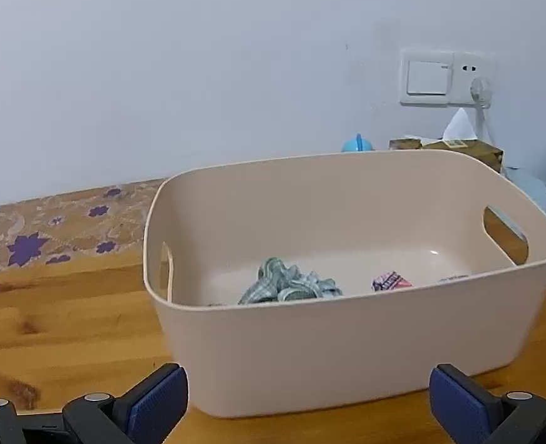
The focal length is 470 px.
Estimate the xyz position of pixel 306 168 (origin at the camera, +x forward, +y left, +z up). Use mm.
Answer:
(427, -30, 49)

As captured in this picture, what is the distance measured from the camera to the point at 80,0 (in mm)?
544

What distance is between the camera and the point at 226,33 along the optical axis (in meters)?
0.608

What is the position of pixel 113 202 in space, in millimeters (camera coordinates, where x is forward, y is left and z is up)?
(637, 226, 30)

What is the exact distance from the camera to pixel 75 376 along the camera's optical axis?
35.8cm

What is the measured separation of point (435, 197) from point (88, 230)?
421mm

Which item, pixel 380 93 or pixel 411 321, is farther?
pixel 380 93

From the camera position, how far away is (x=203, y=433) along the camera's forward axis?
30.8 centimetres

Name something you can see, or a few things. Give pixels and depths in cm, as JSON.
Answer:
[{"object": "green checked cloth", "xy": [289, 281], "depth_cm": 39.3}, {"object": "wooden table", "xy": [17, 350], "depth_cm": 38.6}]

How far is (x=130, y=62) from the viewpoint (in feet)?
1.974

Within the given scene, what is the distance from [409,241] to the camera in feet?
1.552

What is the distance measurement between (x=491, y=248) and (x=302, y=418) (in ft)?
0.762

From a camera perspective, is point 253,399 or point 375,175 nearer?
point 253,399

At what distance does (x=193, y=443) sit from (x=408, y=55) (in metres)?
0.607

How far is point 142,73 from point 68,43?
0.117m

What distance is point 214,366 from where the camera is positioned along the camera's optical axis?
0.268m

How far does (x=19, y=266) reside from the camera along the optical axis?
509 mm
